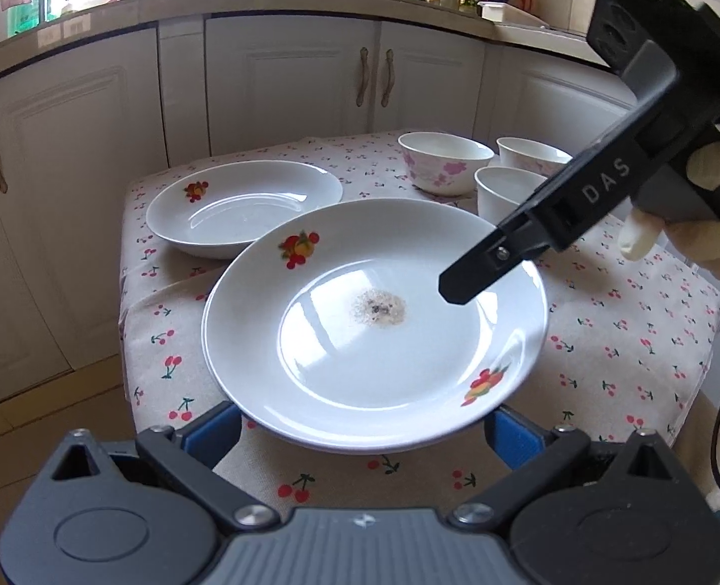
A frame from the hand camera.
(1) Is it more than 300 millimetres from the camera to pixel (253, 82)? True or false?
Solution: True
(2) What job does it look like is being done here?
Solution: Probably handling or cleaning a dirty plate
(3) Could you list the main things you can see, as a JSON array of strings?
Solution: ["plate with a dark smudge", "second plate", "bowls", "tablecloth", "cabinets", "countertop", "black gripper", "black handheld tool marked DAS"]
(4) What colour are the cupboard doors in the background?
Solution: White
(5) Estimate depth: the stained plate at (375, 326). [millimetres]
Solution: Approximately 204 millimetres
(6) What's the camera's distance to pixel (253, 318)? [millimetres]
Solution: Approximately 196 millimetres
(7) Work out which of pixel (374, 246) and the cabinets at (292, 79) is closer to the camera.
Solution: Pixel (374, 246)
